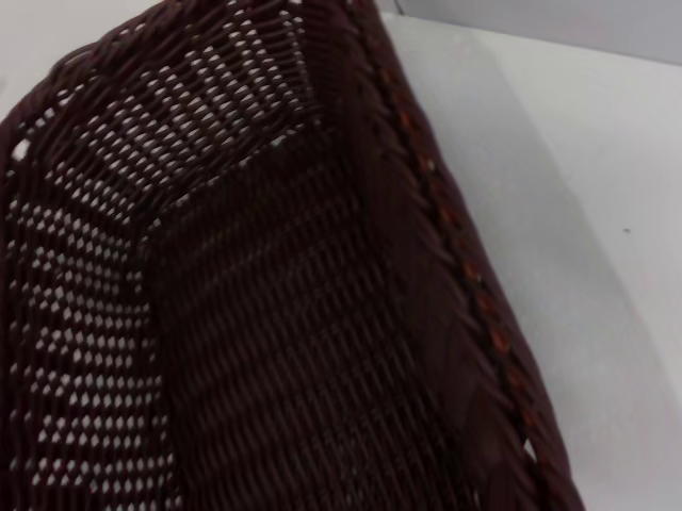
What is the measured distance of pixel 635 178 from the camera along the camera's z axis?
0.967 ft

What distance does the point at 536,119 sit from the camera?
1.067 ft

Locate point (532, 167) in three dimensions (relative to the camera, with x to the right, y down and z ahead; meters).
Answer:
(0.090, -0.044, 0.316)

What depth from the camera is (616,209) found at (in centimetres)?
29.3

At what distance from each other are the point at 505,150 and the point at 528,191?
26 mm

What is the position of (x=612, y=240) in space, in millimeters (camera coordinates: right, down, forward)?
(118, -8, 290)

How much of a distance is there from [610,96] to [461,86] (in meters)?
0.075

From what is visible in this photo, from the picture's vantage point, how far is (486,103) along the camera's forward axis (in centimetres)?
34.0

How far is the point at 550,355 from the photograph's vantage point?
0.930 ft

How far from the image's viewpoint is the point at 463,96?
0.347 m

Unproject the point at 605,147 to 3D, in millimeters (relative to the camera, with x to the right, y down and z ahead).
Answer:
(121, -52, 306)

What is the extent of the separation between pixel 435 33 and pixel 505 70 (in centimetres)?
5.1

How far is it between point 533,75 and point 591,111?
3.8 cm

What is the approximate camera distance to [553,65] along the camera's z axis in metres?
0.332

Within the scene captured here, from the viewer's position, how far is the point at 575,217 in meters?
0.300

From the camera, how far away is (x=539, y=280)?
0.296 metres
